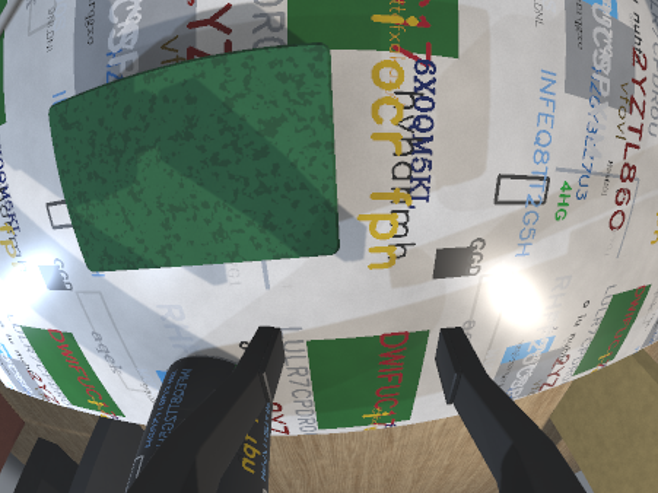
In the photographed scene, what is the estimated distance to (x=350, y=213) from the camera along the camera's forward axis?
0.412 feet

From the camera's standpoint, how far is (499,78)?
0.102m

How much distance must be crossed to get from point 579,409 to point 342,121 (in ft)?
7.103

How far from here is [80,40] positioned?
0.275 ft

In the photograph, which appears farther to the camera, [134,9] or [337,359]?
[337,359]

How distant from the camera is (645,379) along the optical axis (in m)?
0.844

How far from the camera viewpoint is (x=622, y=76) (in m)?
0.096

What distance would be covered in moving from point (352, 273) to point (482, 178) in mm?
70

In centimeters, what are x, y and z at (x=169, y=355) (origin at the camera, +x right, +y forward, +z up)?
(-9.1, 15.6, -6.1)

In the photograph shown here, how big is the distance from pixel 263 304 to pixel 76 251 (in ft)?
0.340

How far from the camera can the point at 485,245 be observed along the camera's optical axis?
0.135 meters

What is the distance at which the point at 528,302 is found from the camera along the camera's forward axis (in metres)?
0.154

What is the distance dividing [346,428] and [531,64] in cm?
23.7

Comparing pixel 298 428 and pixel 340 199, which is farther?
pixel 298 428

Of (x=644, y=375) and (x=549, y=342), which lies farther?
(x=644, y=375)

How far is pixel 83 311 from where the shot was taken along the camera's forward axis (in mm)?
142

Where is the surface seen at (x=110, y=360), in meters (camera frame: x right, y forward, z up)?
(-0.141, 0.159, -0.073)

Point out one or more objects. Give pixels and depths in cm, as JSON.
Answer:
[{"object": "sponge", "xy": [203, 161], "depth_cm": 8.7}]
